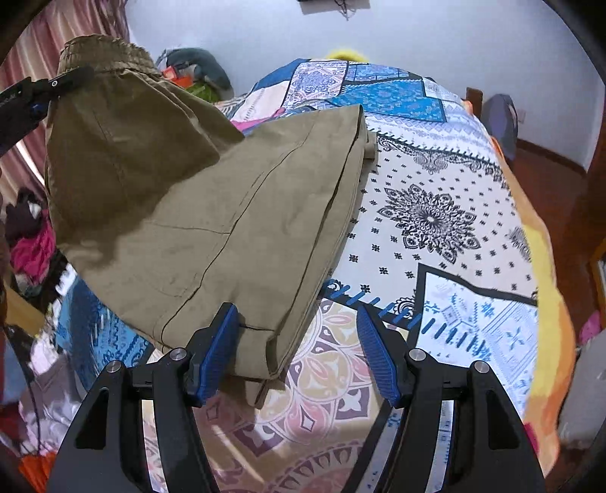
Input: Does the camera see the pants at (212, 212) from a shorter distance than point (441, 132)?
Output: yes
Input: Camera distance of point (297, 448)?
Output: about 85 millimeters
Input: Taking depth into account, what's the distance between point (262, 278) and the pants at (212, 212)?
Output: about 73 millimeters
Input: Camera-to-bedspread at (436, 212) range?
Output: about 203 millimeters
